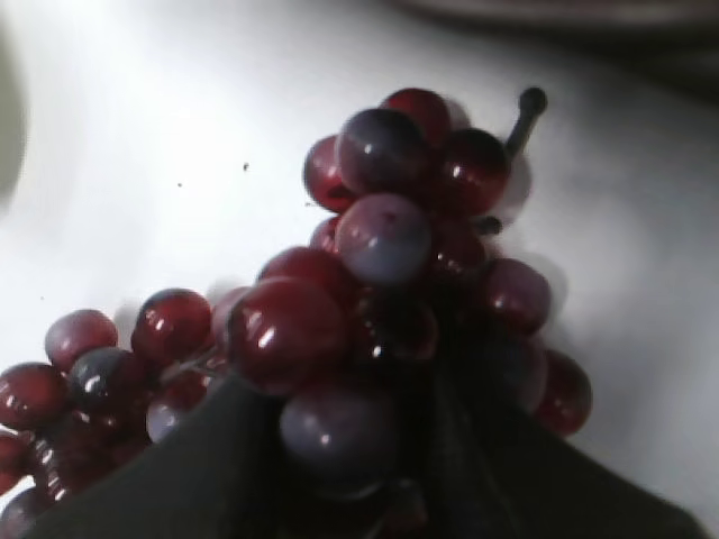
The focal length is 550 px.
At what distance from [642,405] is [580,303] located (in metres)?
0.026

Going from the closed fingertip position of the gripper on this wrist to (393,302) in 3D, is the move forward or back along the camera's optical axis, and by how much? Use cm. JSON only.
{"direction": "back", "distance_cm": 2.4}

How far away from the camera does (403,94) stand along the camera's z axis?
0.121 m

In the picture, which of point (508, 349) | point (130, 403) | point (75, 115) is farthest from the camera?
point (75, 115)

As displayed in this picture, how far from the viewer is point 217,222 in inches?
6.28

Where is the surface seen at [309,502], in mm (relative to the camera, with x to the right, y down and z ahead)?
(-8, 40, 88)

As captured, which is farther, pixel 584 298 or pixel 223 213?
pixel 223 213

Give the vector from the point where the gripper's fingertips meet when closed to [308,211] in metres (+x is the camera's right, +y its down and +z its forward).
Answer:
(-0.013, -0.035, 0.027)

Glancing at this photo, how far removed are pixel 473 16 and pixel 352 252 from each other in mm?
65

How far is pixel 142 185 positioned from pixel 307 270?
90 millimetres

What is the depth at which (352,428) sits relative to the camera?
0.083m

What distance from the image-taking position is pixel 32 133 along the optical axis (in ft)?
0.592

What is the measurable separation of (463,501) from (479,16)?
10.1 centimetres

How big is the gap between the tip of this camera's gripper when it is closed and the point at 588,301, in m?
0.055

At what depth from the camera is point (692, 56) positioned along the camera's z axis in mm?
111

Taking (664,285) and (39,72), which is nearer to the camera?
(664,285)

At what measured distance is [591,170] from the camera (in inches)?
4.78

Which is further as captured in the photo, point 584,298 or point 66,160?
point 66,160

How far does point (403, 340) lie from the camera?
0.094 meters

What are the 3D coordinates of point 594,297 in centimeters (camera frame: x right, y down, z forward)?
(5.3, 1.1, 12.5)

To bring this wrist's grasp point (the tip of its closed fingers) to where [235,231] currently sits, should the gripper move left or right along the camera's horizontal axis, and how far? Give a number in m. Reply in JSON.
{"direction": "left", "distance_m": 0.035}

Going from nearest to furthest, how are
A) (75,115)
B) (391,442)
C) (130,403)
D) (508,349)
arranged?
(391,442)
(508,349)
(130,403)
(75,115)

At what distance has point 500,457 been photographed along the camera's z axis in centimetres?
7.0

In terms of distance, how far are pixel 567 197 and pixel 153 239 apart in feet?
0.391

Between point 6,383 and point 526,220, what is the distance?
134 mm

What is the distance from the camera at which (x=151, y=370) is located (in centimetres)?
14.2

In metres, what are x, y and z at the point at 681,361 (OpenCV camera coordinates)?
(0.069, 0.024, 0.121)
